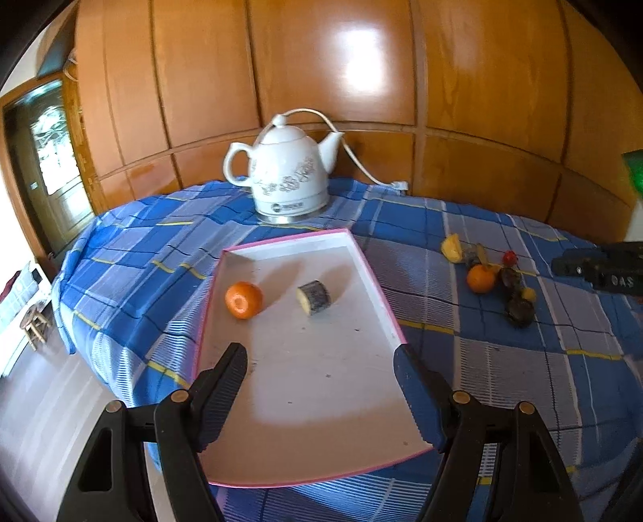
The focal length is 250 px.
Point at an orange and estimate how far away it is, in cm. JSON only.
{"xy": [244, 300], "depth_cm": 25.4}
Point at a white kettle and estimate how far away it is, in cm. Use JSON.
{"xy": [289, 167], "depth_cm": 38.6}
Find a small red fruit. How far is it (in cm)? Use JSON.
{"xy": [510, 259], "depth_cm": 31.0}
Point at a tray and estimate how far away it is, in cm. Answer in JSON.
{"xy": [320, 408], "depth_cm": 19.0}
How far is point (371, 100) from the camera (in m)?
0.424
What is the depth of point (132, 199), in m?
0.869
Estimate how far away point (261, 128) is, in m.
0.542
